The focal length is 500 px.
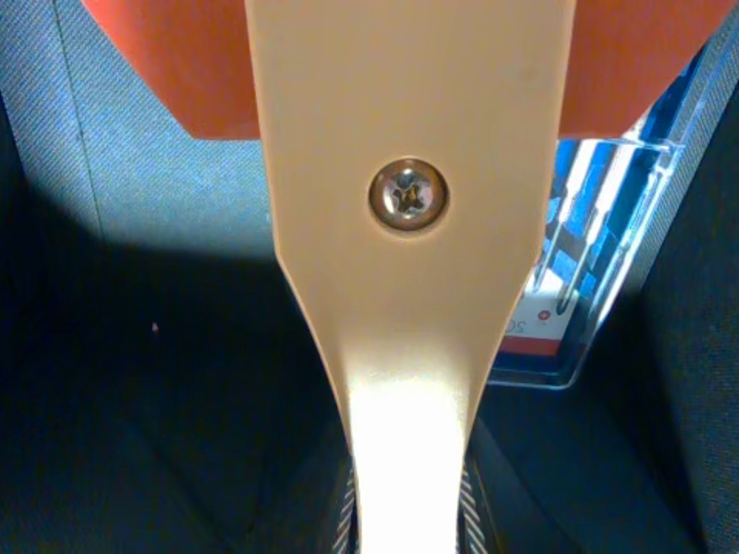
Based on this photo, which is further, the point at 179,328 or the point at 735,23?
the point at 179,328

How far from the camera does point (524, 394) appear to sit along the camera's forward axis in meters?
0.171

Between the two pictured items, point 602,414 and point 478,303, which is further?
point 602,414

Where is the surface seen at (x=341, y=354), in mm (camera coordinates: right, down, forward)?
(-4, 10, 67)

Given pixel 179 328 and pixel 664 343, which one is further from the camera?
pixel 179 328

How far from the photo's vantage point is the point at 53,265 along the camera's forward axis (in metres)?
0.164

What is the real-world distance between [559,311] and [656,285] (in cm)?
3.1

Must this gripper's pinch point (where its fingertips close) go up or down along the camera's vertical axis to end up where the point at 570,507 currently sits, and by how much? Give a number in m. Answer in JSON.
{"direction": "down", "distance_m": 0.030}

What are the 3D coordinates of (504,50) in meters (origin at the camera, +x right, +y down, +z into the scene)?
(0.013, -0.022, 0.048)

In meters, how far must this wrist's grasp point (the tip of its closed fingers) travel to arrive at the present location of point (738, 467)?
0.083

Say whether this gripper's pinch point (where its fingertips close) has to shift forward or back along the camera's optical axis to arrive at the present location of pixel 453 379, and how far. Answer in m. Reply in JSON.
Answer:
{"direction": "back", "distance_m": 0.026}

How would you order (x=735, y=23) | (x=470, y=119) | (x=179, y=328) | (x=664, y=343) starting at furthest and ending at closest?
(x=179, y=328) > (x=664, y=343) > (x=735, y=23) > (x=470, y=119)

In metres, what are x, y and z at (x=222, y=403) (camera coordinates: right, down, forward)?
(-0.045, 0.039, 0.157)

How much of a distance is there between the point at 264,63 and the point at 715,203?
0.132 m

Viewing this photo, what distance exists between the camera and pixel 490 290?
61 mm

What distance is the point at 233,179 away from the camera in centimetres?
14.7

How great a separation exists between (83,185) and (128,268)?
0.094 ft

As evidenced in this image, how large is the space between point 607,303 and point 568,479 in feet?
0.188

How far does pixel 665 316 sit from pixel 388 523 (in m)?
0.110

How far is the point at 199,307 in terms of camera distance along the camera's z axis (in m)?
0.171

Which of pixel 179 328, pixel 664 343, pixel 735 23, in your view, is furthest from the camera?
pixel 179 328

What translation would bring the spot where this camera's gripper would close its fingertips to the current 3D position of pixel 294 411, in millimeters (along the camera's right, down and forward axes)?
(-29, 7, 63)

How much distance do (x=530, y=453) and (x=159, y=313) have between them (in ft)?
0.424

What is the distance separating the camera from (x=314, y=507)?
2.66 inches

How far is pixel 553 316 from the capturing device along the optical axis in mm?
166

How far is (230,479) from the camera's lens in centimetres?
13.6

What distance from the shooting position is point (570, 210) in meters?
0.144
